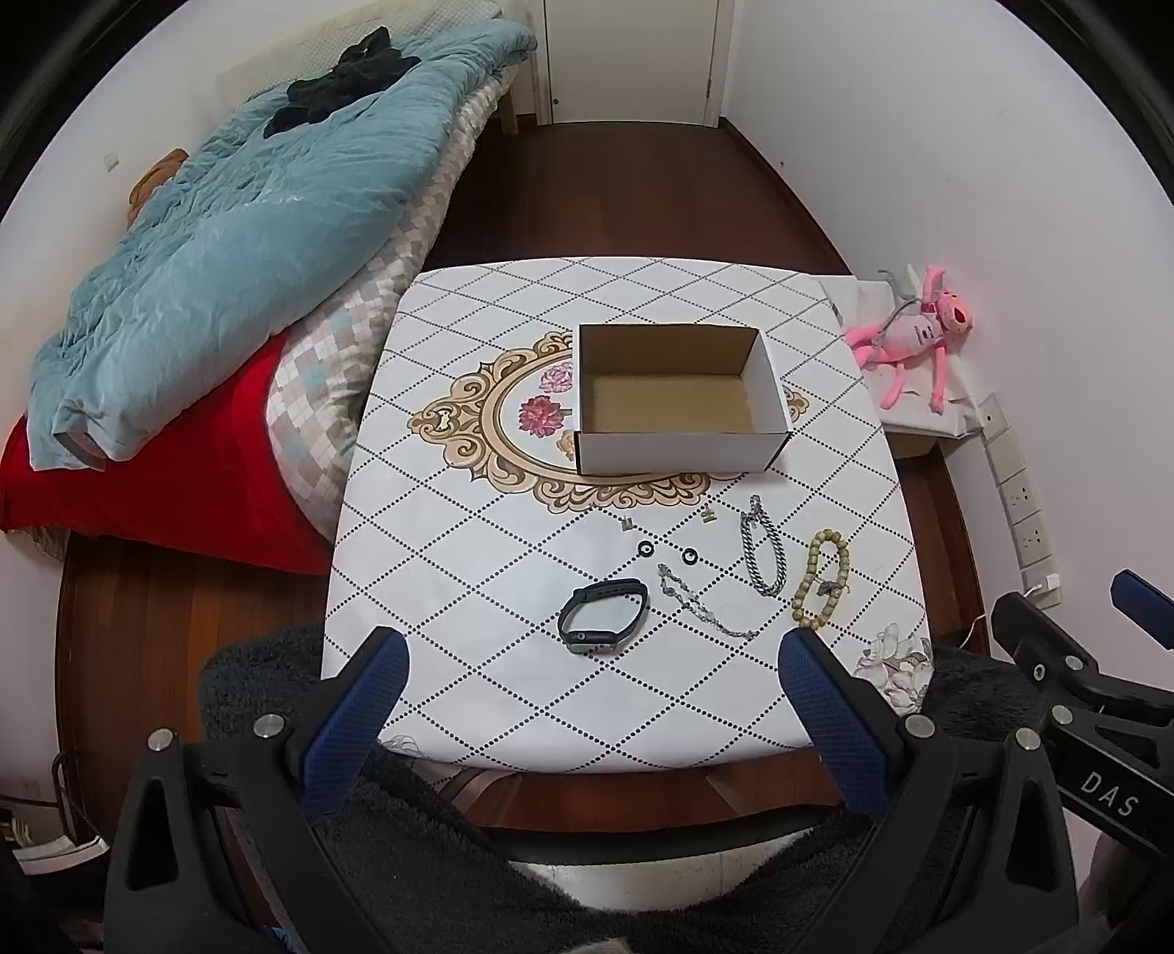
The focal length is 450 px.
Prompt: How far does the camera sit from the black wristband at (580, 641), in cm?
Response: Around 32 centimetres.

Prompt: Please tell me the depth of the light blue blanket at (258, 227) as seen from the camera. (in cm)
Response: Around 36 centimetres.

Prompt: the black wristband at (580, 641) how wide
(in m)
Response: Around 0.07 metres.

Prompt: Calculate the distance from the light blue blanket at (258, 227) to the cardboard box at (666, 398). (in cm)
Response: Around 53 centimetres.

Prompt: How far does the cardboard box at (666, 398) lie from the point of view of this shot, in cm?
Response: Around 43 centimetres.

